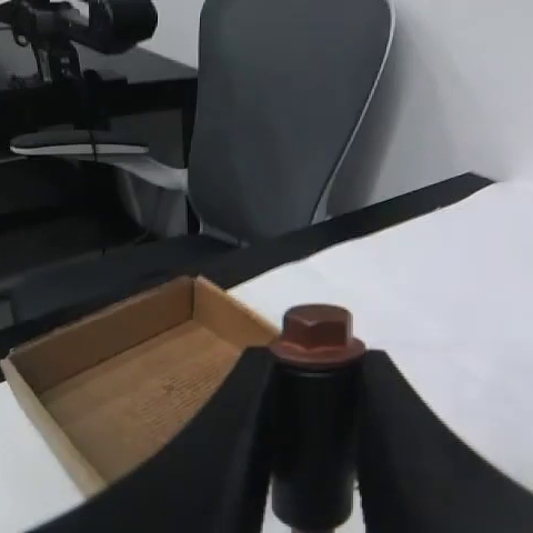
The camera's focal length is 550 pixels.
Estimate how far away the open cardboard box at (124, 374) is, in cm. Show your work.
True span ≈ 15.8 cm
Edges: (40, 433), (232, 299)
Span in the image = √((232 - 40)² + (433 - 299)²) = 234 px
Depth = focal length · true span / span in the image = 550 · 15.8 / 234 = 37.1 cm
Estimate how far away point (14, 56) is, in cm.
135.7
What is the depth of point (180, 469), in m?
0.07
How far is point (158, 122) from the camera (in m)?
1.29
